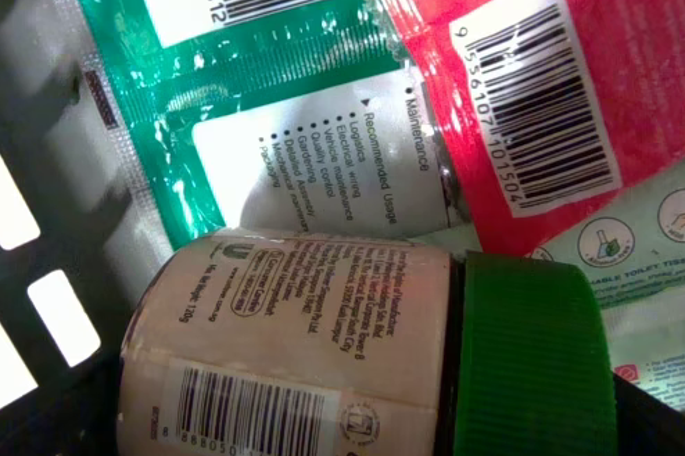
Relative to the end effector, the green screw lid at pixel (533, 366) falls on the right.
The distance separating the red foil packet at pixel (533, 90) from the fingertips is 7 cm.
In gripper coordinates, the offset from the fingertips to the beige paper label at pixel (298, 340) is 0 cm left, 2 cm up and 1 cm back.
For the fingers to line up with the green foil packet at pixel (255, 106), the hand should shift 2 cm left.
The along-axis distance from the fingertips to the green foil packet at pixel (255, 106) works out to 4 cm.
The black barcode at pixel (247, 409) lies roughly 3 cm from the fingertips.
To line the gripper up with the green screw lid at pixel (533, 366) in its own frame, it must move 2 cm up.
